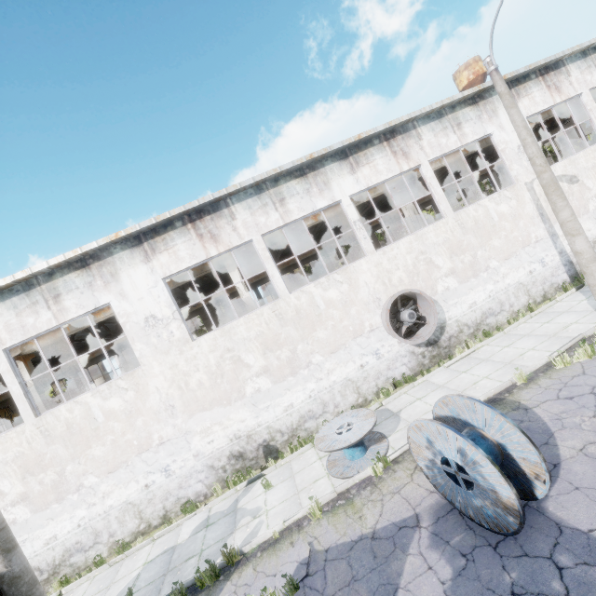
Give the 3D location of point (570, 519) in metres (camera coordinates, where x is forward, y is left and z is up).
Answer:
(4.75, -4.34, -3.53)

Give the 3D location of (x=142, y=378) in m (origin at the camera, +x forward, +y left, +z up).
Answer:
(10.84, 5.64, -2.93)

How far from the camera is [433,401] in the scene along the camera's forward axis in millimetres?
9938

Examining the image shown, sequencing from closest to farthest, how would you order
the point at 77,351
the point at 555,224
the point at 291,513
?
the point at 291,513, the point at 555,224, the point at 77,351

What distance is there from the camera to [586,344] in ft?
27.4

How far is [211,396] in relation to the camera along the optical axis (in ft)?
36.6

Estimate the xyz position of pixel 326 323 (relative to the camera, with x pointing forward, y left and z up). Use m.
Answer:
(11.98, -1.14, -1.03)

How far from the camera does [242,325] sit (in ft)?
37.7

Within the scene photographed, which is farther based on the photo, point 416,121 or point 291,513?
point 416,121

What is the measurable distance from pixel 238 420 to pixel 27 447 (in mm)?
7085

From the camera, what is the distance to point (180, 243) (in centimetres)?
1139

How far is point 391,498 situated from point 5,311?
44.2 feet

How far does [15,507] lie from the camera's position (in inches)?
392

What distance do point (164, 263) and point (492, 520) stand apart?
37.9ft

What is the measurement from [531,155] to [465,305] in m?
6.18

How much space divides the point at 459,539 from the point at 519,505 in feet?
5.23

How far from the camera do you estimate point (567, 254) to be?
13898 mm

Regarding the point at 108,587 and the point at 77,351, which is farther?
the point at 77,351

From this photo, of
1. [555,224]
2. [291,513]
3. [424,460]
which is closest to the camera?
[424,460]

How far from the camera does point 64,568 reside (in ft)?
32.9

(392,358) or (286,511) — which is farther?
(392,358)

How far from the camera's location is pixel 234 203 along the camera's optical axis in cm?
1181

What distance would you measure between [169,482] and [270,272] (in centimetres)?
849
